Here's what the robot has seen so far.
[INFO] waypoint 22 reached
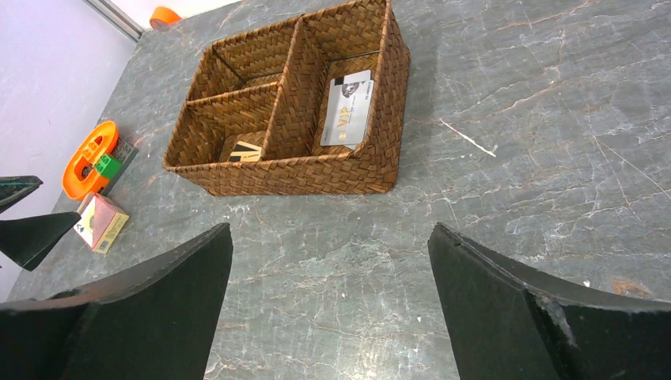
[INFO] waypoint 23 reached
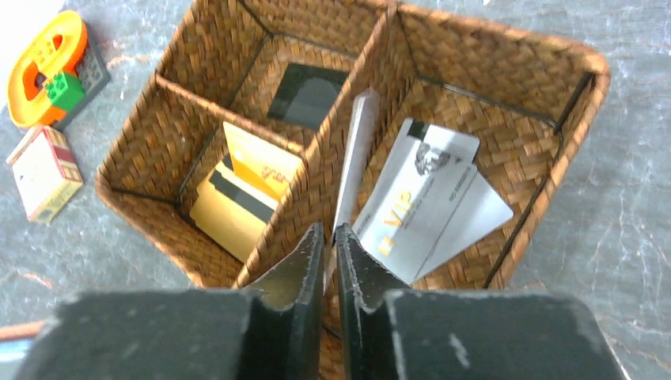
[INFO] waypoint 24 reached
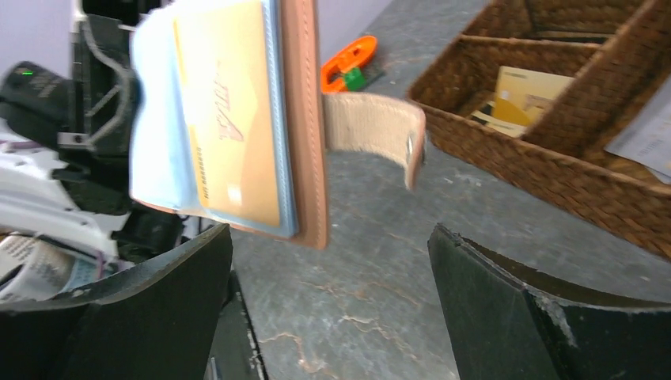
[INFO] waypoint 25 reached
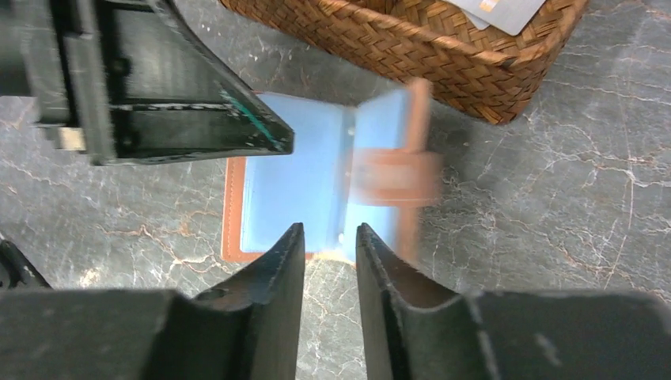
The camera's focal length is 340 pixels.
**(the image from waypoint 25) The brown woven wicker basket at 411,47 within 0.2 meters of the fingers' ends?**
yes

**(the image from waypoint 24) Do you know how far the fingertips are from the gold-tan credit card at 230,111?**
Close to 0.064 meters.

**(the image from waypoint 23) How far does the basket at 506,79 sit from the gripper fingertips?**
Distance is 0.140 meters.

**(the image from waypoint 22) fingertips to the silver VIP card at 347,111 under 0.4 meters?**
yes

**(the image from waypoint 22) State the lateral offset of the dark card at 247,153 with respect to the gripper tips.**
0.112 meters left to line up with the dark card at 247,153.

